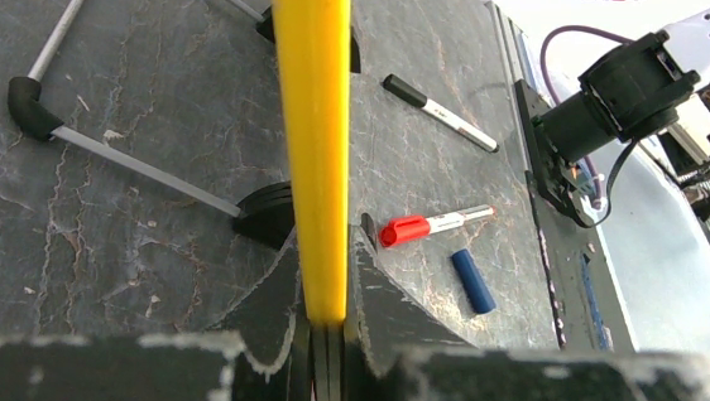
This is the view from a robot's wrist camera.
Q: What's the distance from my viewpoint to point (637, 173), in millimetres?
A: 880 millimetres
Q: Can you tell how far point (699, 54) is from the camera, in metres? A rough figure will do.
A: 0.49 metres
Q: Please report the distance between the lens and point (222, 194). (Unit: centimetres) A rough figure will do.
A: 25 centimetres
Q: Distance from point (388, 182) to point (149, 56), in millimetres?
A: 164 millimetres
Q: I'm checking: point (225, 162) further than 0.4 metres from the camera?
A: No
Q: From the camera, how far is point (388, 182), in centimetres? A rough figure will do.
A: 35 centimetres
